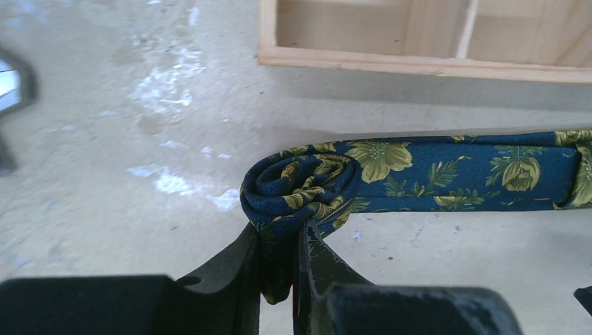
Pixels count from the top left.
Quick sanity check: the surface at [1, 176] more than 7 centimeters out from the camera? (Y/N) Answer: Y
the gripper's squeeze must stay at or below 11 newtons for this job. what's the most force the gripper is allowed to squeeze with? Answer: it can squeeze with up to 11 newtons.
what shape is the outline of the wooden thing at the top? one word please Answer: rectangular
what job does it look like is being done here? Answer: handling a piece of fabric
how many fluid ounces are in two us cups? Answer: 16 fluid ounces
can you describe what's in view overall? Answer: a black gripper at the bottom is at a bunched-up end of dark blue cloth with a yellowish and green floral print, and the rest of the cloth stretches off to the right in a flat strip. above it is part of a light wooden piece with dividers, all on a worn grey surface. a blurry dark object pokes in at the left edge.
